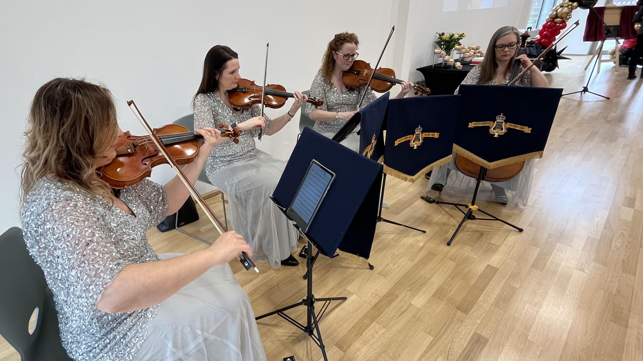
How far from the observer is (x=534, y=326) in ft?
5.56

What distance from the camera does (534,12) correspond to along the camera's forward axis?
25.3 ft

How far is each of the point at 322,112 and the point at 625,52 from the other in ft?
25.5

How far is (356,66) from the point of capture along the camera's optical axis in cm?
246

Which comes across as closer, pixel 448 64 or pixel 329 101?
pixel 329 101

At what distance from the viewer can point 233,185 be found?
197 cm

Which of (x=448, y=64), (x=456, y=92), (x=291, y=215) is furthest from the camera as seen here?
(x=448, y=64)

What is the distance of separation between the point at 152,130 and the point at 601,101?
6177 millimetres

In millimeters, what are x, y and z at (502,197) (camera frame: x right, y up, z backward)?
(1400, -132, -2748)

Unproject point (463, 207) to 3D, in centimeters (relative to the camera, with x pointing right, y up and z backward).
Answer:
(109, -21, -272)

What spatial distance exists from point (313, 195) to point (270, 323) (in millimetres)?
820

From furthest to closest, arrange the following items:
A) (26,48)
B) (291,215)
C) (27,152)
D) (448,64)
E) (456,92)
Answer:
(448,64) > (456,92) > (26,48) > (291,215) > (27,152)

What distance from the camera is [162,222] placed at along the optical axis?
2385mm

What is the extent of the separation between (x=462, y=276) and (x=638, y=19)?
678 centimetres

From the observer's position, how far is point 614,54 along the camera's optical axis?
282 inches

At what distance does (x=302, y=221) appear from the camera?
50.0 inches

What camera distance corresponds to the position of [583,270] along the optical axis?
6.70 ft

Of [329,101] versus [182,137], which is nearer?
[182,137]

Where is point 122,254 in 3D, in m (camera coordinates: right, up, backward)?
(-0.52, -0.20, -0.94)

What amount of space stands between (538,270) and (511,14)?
17.6 ft

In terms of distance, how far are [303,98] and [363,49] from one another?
184 cm

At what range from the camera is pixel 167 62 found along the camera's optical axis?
2.24 meters

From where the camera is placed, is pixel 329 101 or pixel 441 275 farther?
pixel 329 101
